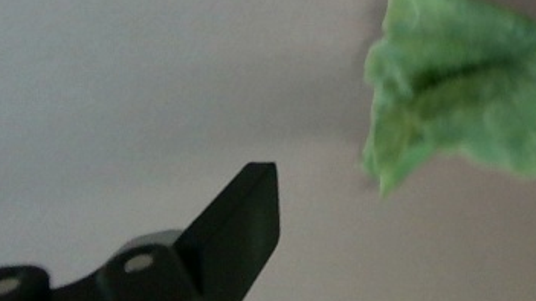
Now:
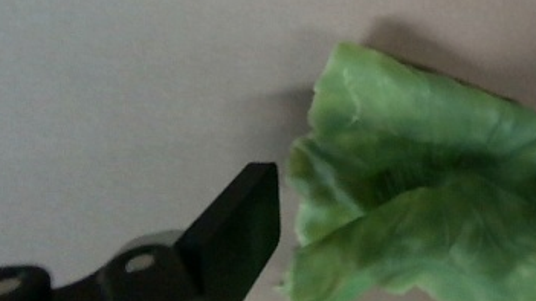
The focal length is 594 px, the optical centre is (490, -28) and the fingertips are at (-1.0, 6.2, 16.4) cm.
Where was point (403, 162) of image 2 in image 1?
[449, 62]
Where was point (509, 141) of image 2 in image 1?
[523, 41]
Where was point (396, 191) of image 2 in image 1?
[444, 82]
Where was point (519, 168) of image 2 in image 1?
[531, 61]
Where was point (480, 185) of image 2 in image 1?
[502, 73]
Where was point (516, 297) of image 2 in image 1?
[530, 158]
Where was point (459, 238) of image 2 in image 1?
[488, 114]
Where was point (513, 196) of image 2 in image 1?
[527, 82]
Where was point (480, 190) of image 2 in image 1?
[502, 77]
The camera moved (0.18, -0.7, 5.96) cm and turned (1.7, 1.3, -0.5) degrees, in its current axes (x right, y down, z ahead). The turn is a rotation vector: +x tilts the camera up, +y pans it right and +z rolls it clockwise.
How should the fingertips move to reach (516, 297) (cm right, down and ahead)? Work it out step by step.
In image 1: (530, 158)
Lens distortion: small
With the camera's turn undone = (530, 158) rotated by (-1.7, -1.3, 0.5) degrees = (515, 178)
Shift in y = 178 - 297 = -119 px
Pixels from centre = 178 - (-28) = 206 px
Depth = (focal length * move down - pixels from centre * move ahead) / shift = (594 * (-0.7) - 206 * 5.96) / (-119) = (-415.8 - 1227.76) / (-119) = -1643.56 / (-119) = 13.8 cm
Right of the camera = (x - centre x) * depth / focal length = (516 - 490) * 13.8 / 594 = 0.6 cm
Down from the camera = (y - centre y) * depth / focal length = (297 - (-28)) * 13.8 / 594 = 7.6 cm
From the fingertips = (right, down, depth) - fingertips = (0.6, 7.6, 13.8) - (-1.0, 6.2, 16.4) = (1.6, 1.4, -2.6) cm
Would closing now pinch that exact spot? maybe
